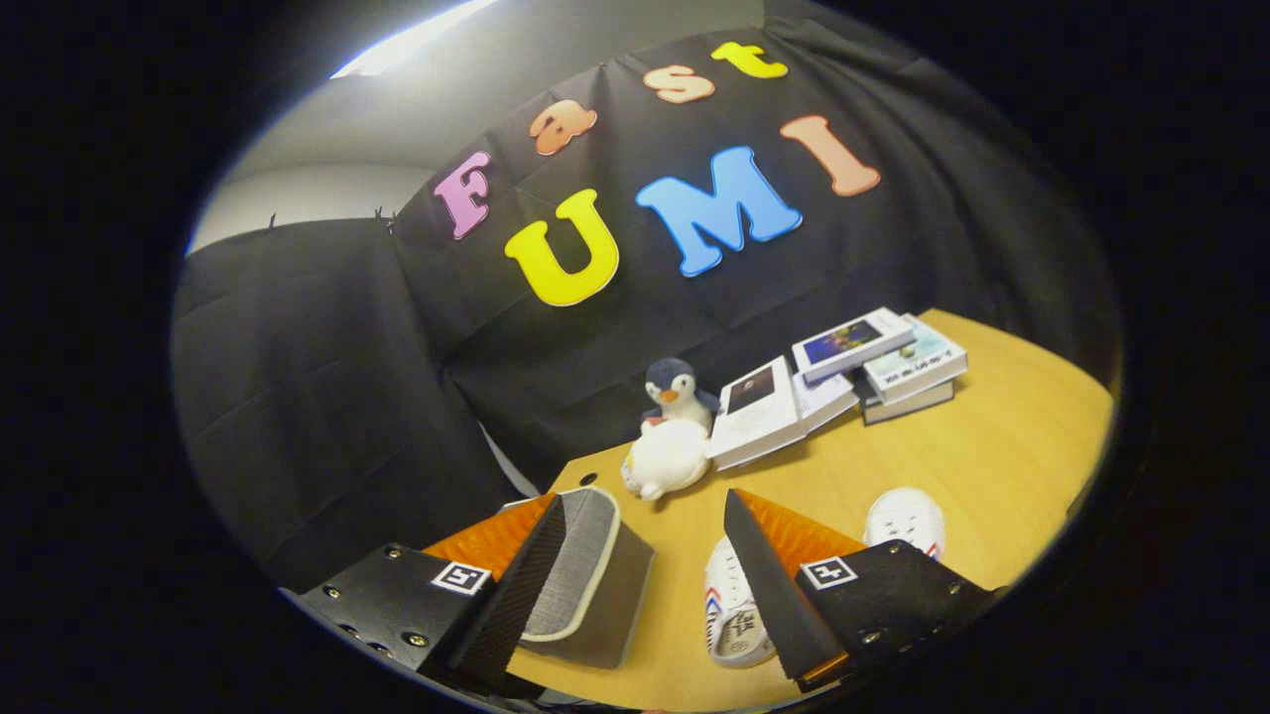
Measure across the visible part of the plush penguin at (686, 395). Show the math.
Physical size ≈ 13.2 cm
Edge pixels: (649, 394), (712, 396)
Apparent size = √((712 - 649)² + (396 - 394)²) = 63 px
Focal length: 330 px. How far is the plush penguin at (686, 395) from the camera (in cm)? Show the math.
Depth = focal length × physical size / apparent size = 330 × 13.2 / 63 = 69.1 cm
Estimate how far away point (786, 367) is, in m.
0.634
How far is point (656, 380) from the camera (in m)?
0.655
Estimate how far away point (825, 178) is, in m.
0.605
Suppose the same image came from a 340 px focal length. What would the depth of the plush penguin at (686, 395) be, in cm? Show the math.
Depth = focal length × physical size / apparent size = 340 × 13.2 / 63 = 71.2 cm
